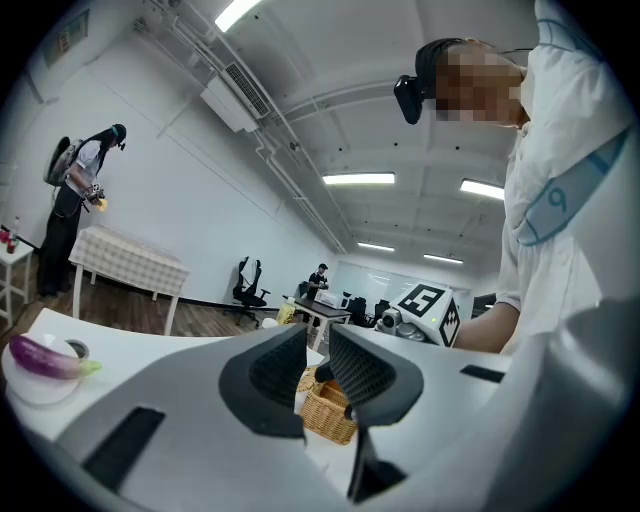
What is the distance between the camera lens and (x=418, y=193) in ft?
10.028

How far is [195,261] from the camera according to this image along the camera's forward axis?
2.010 m

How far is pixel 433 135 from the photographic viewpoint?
1.696 metres

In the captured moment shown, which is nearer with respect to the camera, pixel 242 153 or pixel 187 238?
pixel 187 238

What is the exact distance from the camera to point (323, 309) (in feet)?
7.194

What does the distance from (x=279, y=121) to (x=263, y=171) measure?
102.4 cm

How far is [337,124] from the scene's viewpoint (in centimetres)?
214.4

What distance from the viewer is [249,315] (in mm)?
2608

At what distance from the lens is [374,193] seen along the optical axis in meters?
3.713

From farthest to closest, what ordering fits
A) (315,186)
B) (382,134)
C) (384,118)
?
(315,186) > (382,134) > (384,118)

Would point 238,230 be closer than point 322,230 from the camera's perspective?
Yes

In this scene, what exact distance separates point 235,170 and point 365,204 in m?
3.517

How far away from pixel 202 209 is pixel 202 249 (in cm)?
63.9

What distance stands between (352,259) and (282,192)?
387.9 centimetres

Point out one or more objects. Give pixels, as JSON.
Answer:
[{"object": "wicker box", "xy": [325, 410]}]

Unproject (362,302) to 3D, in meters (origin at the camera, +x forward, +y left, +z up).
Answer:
(4.653, -1.374, -1.636)

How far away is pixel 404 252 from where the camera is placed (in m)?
5.264

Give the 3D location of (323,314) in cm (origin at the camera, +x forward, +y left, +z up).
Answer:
(188.7, -4.5, -81.8)
